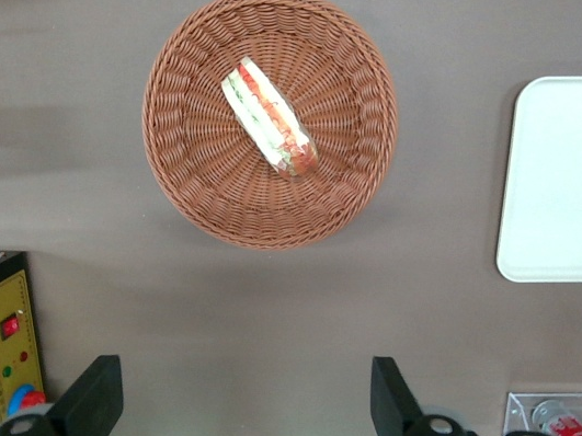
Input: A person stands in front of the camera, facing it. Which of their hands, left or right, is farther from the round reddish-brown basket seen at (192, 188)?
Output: left
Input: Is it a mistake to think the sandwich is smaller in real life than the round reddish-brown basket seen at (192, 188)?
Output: no
